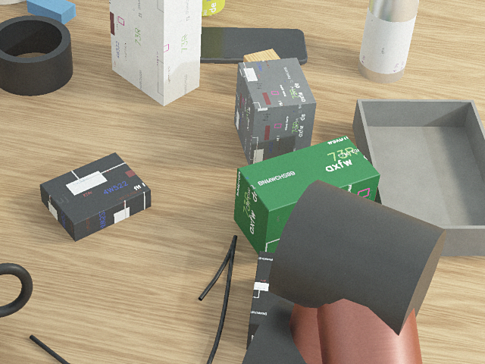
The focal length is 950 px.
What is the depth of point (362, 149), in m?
1.053
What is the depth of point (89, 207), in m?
0.954
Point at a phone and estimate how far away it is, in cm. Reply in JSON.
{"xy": [250, 42], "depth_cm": 120.5}
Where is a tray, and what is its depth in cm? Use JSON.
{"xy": [429, 164], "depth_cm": 106.5}
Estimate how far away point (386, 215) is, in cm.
60.2
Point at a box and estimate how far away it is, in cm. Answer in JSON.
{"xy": [95, 196], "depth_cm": 96.6}
